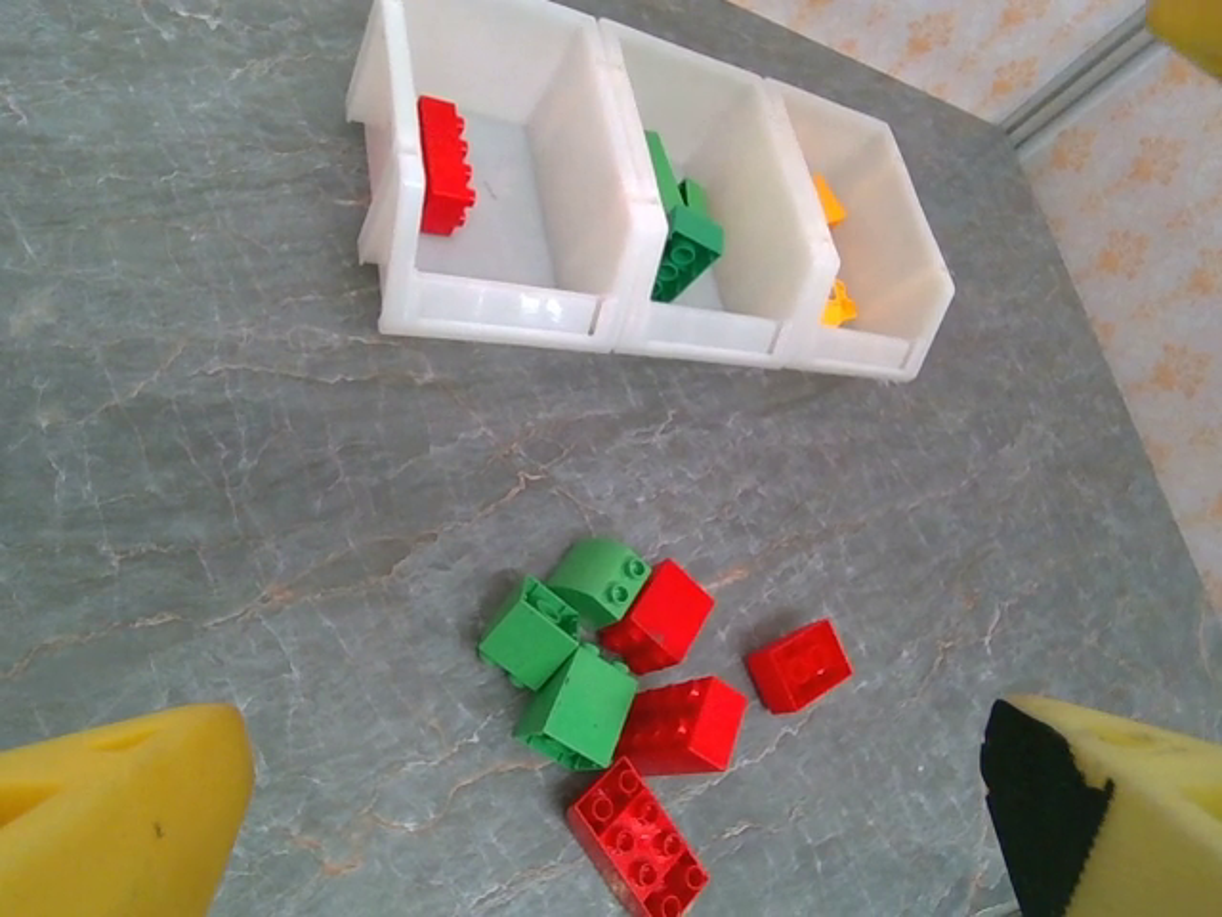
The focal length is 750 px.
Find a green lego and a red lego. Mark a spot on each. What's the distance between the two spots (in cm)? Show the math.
Green lego: at (569, 725), depth ≈ 29.8 cm
Red lego: at (621, 826), depth ≈ 30.5 cm
Offset across the image ≈ 4.9 cm
Depth offset = 30.5 - 29.8 = 0.7 cm
Total distance = √(offset across the image² + depth offset²) = √(4.9² + 0.7²) = 4.9 cm
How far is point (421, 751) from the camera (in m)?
0.30
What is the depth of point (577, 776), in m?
0.32
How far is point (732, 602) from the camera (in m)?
0.40
